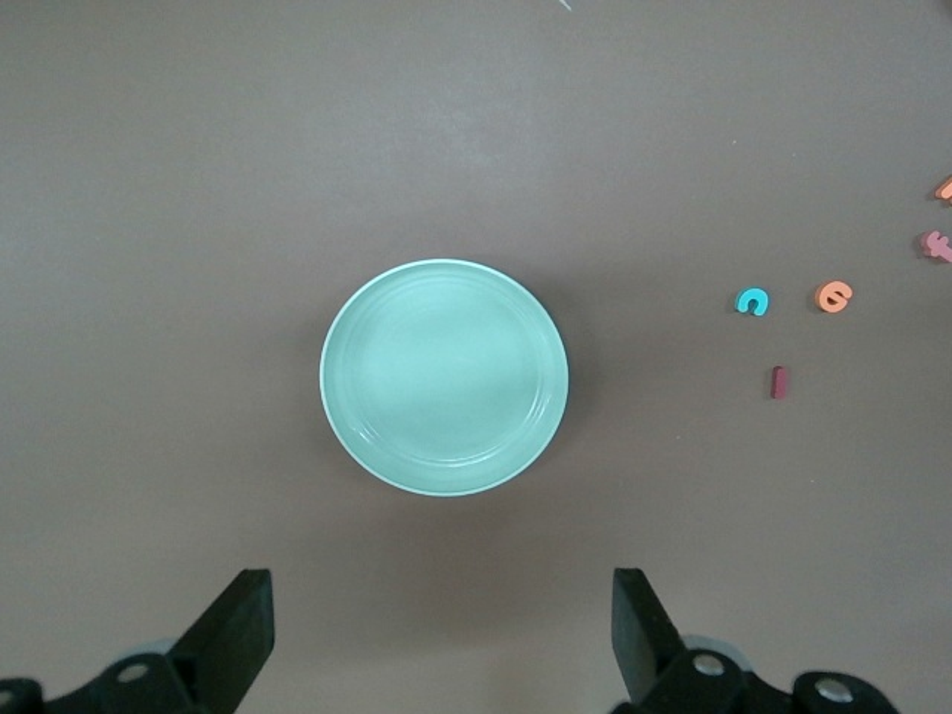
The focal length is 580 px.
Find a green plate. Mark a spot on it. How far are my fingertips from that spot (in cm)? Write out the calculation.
Where the fingertips would meet: pixel (444, 581), depth ≈ 16.4 cm
Green plate: pixel (444, 368), depth ≈ 47.7 cm
Forward = object depth - fingertip depth = 47.7 - 16.4 = 31.3 cm
Right of the fingertips ≈ -2.0 cm
Down from the fingertips ≈ -5.8 cm
Distance = √(forward² + right² + down²) = √(31.3² + (-2.0)² + (-5.8)²) = 31.9 cm
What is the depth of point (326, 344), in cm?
44.6
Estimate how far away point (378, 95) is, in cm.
42.5
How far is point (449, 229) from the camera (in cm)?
45.2
